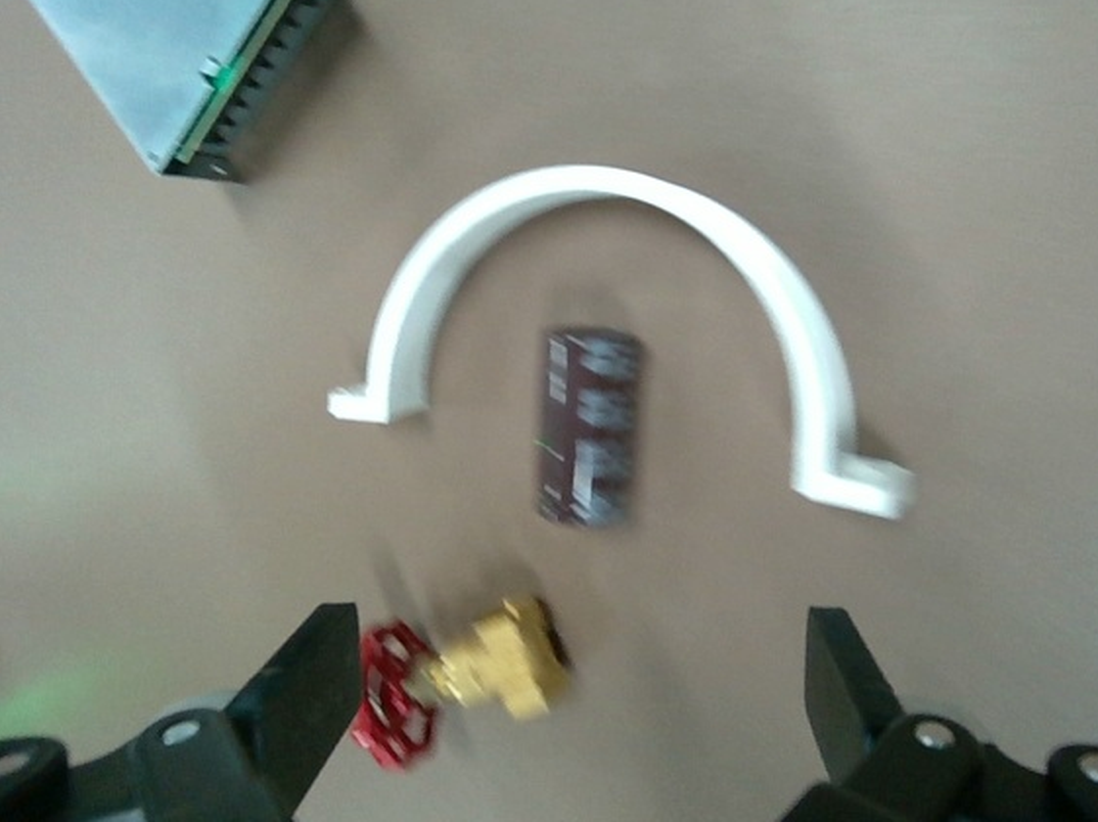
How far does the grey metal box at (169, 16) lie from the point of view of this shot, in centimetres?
27 centimetres.
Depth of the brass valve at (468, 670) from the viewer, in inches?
11 inches.
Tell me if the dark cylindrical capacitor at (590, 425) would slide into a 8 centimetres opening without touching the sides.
Yes.
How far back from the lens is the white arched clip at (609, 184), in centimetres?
23 centimetres.
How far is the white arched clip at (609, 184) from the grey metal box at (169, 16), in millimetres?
176 millimetres.
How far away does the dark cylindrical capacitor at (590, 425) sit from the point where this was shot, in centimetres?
24 centimetres.
